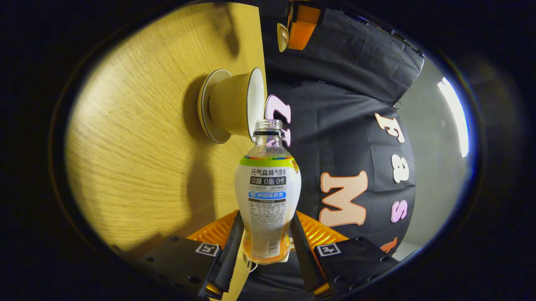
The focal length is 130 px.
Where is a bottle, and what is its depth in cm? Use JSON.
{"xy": [266, 176], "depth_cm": 10.3}
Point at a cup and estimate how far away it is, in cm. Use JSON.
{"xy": [237, 94], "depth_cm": 9.6}
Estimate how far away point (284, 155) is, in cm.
11.8
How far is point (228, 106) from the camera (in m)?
0.101
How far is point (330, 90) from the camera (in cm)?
87.8
